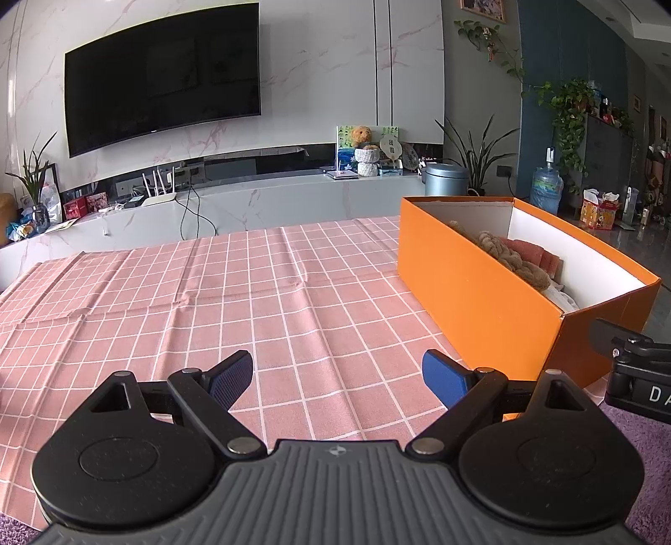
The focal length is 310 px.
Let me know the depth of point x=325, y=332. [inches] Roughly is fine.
Somewhere near 14 in.
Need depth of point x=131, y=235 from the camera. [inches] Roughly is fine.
That's 56 in.
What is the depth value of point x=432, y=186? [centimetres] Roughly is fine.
It's about 157 cm away.
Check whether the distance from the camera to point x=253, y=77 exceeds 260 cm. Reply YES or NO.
NO
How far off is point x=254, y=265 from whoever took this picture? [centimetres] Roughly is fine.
50 cm from the camera.
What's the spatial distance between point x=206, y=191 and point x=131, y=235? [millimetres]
I get 481 mm.
